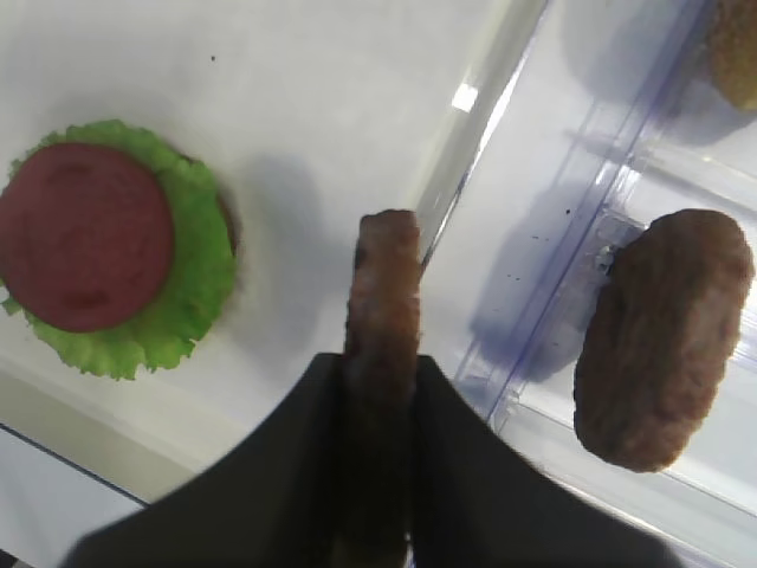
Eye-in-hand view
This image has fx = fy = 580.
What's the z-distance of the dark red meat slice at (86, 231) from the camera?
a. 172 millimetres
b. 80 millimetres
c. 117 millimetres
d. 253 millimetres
d.
